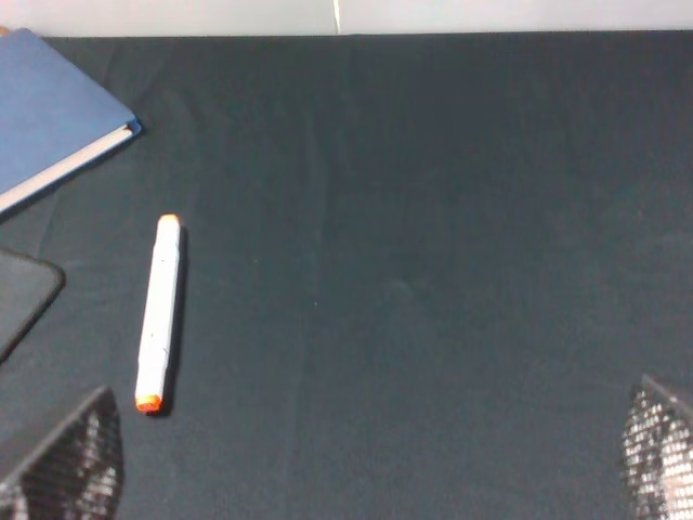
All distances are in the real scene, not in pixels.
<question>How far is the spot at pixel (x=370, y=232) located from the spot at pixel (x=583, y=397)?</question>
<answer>184 mm.</answer>
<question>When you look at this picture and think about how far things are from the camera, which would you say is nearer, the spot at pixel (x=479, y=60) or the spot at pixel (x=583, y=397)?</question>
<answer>The spot at pixel (x=583, y=397).</answer>
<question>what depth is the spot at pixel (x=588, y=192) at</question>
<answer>488 mm.</answer>
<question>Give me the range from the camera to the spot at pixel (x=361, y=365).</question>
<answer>408 mm.</answer>
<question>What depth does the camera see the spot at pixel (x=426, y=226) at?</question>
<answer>478 mm.</answer>
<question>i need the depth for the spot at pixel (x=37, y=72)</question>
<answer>606 mm.</answer>
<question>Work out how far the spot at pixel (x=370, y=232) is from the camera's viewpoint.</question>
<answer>479 mm.</answer>
